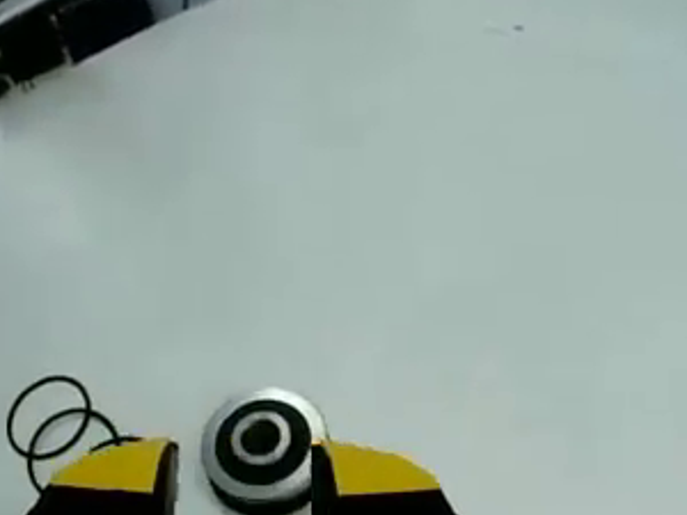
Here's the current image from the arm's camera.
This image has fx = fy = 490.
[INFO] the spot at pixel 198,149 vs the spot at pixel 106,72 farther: the spot at pixel 106,72
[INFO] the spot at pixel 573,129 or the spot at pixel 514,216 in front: the spot at pixel 514,216
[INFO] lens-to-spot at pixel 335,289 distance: 21.8 cm
